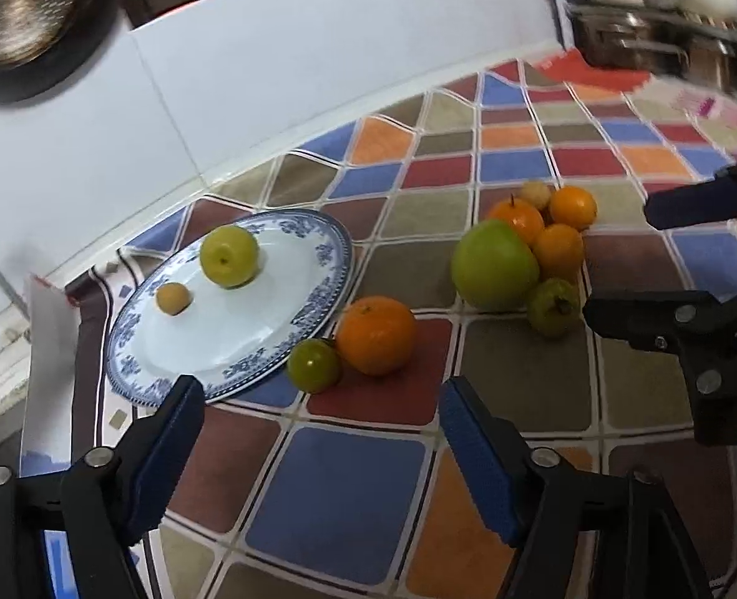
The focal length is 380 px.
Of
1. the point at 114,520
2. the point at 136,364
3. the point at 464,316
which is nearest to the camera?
the point at 114,520

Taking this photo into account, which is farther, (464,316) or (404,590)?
(464,316)

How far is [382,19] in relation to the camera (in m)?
0.402

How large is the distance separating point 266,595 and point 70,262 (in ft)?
1.316

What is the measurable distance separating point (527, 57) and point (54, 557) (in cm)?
88.5

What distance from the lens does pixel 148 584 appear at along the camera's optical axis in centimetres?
12.8

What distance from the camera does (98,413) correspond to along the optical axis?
0.749 feet

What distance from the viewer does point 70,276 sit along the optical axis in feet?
1.099

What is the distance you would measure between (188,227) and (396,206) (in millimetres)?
219

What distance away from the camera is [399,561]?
0.128 m

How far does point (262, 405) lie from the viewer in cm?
20.7

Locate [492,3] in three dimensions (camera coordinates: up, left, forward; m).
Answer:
(0.480, -0.226, 0.472)

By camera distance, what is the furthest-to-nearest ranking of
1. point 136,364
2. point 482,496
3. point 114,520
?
point 136,364
point 482,496
point 114,520

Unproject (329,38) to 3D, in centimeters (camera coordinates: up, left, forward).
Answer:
(31.2, 3.7, 38.2)

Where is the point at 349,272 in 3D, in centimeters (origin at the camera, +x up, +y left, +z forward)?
(1.8, 1.2, 25.2)

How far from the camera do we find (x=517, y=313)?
0.683 feet

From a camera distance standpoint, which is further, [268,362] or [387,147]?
[387,147]

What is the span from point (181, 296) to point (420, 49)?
0.448 metres

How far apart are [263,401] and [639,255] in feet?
0.844

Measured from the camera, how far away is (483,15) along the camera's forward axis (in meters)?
0.475

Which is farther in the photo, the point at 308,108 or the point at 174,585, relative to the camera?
the point at 308,108

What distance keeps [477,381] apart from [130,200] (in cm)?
38.4

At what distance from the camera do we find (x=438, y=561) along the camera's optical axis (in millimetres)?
125
